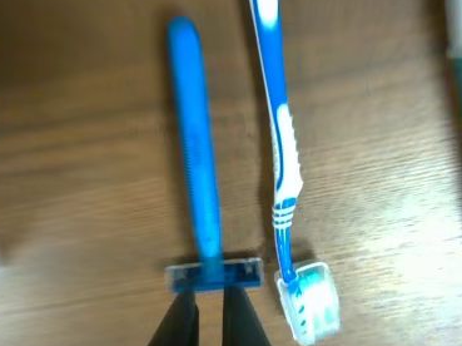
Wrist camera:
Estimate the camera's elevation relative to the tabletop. ~163 millimeters.
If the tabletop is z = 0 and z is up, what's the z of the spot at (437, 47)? ~0 millimeters.
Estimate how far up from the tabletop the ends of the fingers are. ~85 millimeters.
